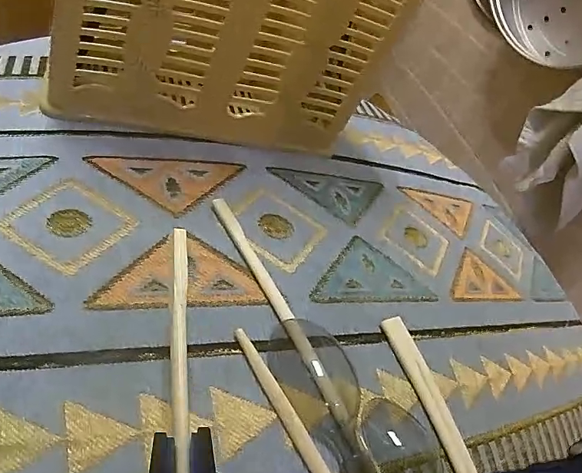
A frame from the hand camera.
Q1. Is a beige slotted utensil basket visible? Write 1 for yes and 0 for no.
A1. 1

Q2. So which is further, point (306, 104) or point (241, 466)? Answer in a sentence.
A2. The more distant is point (306, 104).

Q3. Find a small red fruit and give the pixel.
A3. This image doesn't seem to have a small red fruit in it.

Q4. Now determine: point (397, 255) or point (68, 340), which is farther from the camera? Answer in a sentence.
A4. Point (397, 255) is further.

